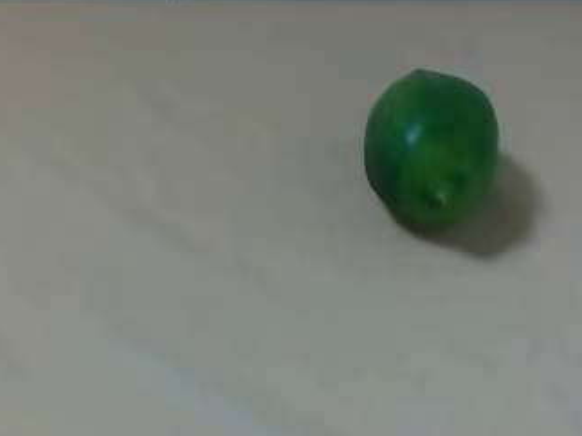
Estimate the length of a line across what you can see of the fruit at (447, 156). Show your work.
Physical span: about 6.3 cm
Edges: (364, 136), (495, 169)
Span in the image = sqrt((495 - 364)^2 + (169 - 136)^2) = 135 px
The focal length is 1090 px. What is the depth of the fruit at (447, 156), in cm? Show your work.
Depth = focal length * physical span / span in the image = 1090 * 6.3 / 135 = 50.9 cm
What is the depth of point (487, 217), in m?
0.551
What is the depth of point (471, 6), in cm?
67.4
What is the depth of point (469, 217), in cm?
55.1
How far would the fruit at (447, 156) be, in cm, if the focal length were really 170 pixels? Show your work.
Depth = focal length * physical span / span in the image = 170 * 6.3 / 135 = 7.9 cm
